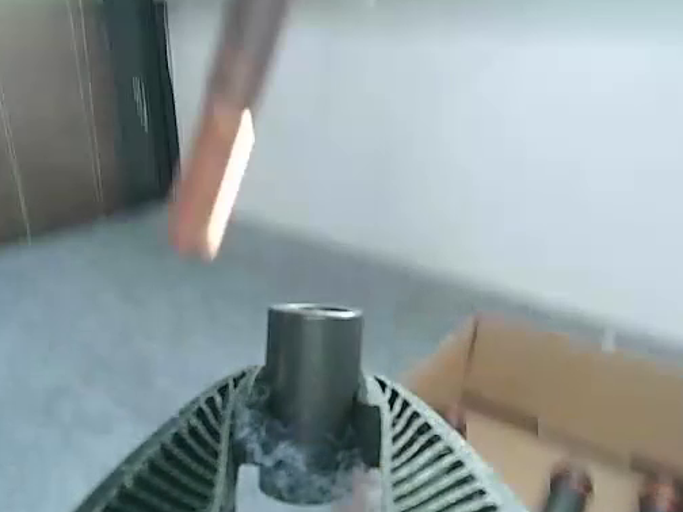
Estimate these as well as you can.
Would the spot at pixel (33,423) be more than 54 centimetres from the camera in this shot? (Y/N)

N

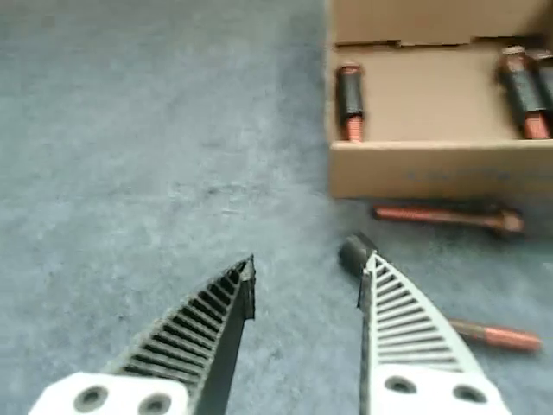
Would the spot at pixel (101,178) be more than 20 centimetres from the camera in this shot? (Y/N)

Y

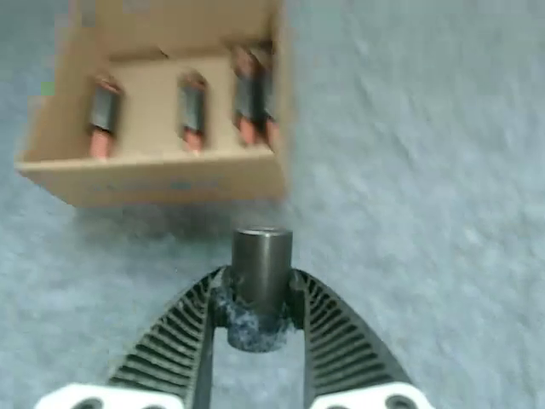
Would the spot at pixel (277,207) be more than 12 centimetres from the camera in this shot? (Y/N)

Y

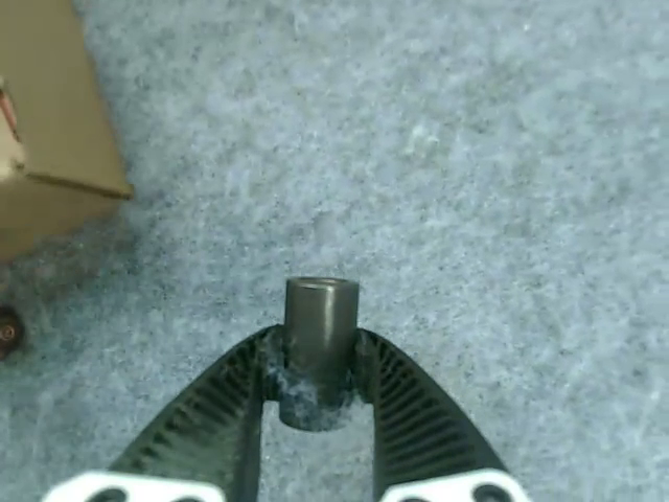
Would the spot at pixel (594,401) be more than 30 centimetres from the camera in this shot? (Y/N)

N

